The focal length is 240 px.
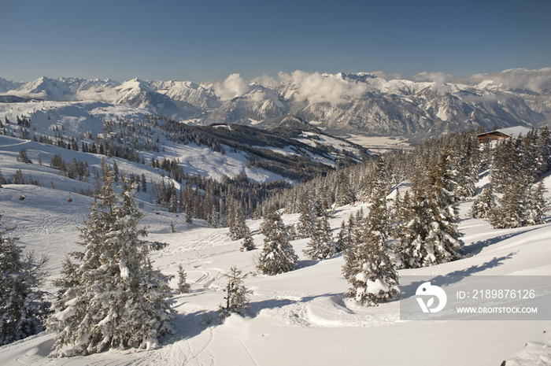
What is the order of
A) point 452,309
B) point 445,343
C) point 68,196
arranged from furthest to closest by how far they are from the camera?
point 68,196
point 452,309
point 445,343

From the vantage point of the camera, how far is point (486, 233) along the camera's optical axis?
74.3 feet

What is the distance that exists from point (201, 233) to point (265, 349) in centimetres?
5986

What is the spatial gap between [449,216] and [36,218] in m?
81.1

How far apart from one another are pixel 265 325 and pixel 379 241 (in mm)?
6885

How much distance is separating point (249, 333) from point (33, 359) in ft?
29.6

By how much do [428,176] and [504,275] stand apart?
9.89 metres

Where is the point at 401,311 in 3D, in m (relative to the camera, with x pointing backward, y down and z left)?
(-10.33, 5.60, -5.51)

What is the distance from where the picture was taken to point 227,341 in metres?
10.1

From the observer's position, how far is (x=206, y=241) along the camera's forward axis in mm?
56375

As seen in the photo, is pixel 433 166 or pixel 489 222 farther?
pixel 489 222

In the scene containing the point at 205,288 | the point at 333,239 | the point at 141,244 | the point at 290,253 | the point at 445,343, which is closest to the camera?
the point at 445,343

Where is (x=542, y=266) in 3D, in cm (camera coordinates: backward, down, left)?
(-1101, 388, -1243)

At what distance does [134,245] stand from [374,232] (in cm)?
1159

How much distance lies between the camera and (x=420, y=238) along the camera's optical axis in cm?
1850

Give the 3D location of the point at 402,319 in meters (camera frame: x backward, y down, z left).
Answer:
(-9.46, 5.44, -5.08)

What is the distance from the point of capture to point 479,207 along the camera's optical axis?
33438 mm

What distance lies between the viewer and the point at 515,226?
2422 cm

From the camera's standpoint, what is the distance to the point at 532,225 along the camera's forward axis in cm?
2438

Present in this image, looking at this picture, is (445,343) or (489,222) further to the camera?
(489,222)

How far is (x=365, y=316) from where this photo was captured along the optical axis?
10555 mm

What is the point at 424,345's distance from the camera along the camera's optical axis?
23.4 ft

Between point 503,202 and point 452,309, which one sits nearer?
point 452,309
